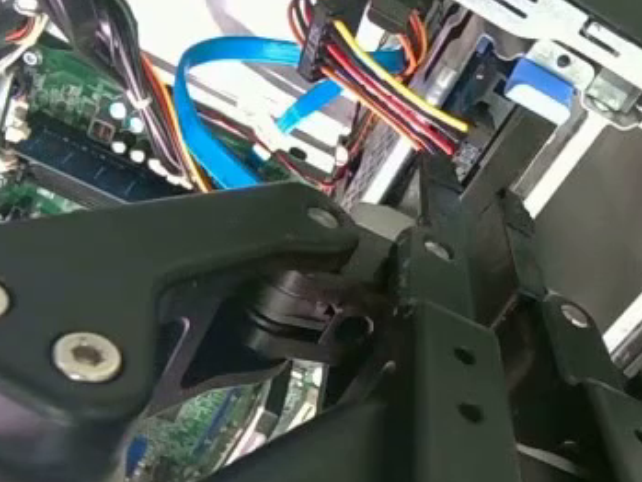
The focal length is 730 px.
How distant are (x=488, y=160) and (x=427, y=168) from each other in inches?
1.91

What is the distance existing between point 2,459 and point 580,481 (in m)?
0.067

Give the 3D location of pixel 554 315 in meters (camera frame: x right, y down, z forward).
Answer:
(0.041, 0.013, 0.123)

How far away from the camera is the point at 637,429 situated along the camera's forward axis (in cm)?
9.2

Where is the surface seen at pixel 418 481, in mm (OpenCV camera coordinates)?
(10, 24, 71)

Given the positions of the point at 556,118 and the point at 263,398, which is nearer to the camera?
the point at 556,118

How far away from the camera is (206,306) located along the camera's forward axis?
9.8 centimetres

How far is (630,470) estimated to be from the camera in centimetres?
8.4

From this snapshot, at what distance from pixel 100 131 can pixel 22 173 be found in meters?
0.045

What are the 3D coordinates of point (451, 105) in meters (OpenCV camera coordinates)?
(0.035, -0.037, 0.195)

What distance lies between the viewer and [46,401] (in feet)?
0.223

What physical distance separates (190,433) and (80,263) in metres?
0.409

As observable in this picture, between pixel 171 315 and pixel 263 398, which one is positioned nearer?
pixel 171 315

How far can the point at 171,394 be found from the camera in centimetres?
10.0

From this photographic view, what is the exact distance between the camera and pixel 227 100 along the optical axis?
1.191 ft

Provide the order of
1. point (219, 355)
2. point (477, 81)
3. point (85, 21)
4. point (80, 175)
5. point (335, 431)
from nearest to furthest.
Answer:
point (335, 431)
point (219, 355)
point (477, 81)
point (85, 21)
point (80, 175)

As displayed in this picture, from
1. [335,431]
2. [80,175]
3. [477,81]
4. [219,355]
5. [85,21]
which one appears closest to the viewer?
[335,431]

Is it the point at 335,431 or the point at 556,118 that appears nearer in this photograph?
the point at 335,431

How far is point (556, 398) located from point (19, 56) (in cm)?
31.7

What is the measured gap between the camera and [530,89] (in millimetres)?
173

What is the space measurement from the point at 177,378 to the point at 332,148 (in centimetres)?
27.5

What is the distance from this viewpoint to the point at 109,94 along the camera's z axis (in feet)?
1.165

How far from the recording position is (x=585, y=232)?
0.290 metres
